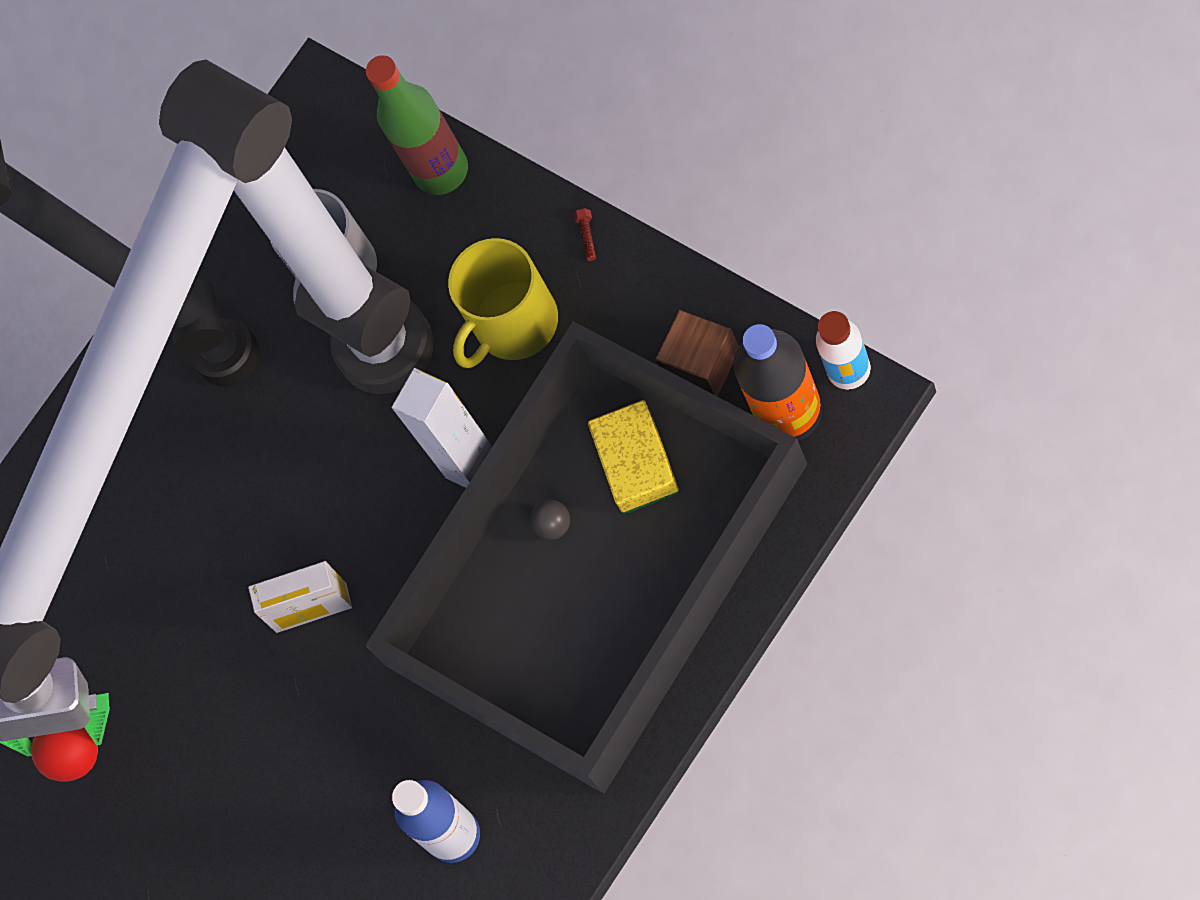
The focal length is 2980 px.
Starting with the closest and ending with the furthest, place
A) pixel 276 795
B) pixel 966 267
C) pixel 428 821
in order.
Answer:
pixel 428 821 < pixel 276 795 < pixel 966 267

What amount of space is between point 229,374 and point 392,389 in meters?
0.170

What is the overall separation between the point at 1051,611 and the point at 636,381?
82.2 cm

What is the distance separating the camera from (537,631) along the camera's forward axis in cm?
292.2

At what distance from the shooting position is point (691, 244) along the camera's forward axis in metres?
3.817

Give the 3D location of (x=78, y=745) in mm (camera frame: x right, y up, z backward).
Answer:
(-502, -285, -2873)

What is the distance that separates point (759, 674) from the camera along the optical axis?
3.607 metres

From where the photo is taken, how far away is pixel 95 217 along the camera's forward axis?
4.009m

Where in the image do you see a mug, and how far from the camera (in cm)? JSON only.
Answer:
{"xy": [501, 302], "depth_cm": 304.8}

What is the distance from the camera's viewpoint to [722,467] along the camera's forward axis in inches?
115.75

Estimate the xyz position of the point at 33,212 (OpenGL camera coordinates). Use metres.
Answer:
(-0.510, 0.214, -2.689)

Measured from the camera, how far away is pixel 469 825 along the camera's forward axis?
282.8 cm

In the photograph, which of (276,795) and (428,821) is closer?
(428,821)

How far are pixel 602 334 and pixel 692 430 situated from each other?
5.68 inches

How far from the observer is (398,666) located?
113.25 inches

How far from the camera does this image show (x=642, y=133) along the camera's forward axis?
3.884 metres

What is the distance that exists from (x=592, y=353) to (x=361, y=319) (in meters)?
0.235

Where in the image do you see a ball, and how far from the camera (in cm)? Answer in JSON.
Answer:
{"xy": [550, 519], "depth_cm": 291.7}

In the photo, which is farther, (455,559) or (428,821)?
(455,559)
